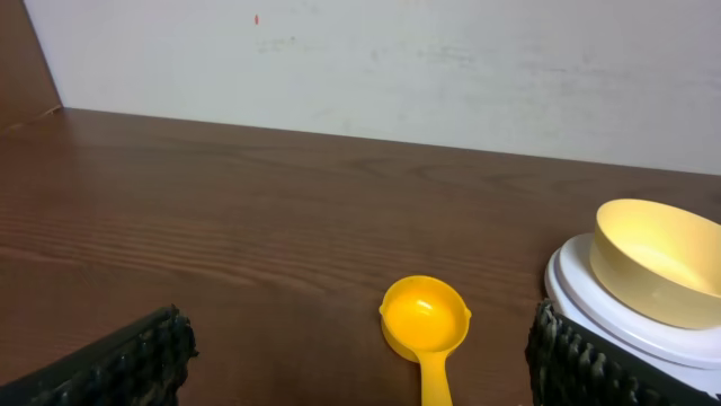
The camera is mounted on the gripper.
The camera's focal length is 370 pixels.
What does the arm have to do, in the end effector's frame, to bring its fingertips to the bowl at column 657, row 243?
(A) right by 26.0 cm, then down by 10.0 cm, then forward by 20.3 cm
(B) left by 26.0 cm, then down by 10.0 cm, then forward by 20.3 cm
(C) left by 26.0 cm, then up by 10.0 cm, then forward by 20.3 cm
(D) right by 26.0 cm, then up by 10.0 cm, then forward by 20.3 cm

A

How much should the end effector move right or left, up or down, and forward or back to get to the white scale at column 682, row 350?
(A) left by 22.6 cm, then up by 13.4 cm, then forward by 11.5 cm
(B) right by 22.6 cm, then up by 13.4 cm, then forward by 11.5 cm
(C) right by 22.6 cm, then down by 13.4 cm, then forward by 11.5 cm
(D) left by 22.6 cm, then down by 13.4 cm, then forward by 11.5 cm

C

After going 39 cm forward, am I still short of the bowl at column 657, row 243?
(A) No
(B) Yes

A

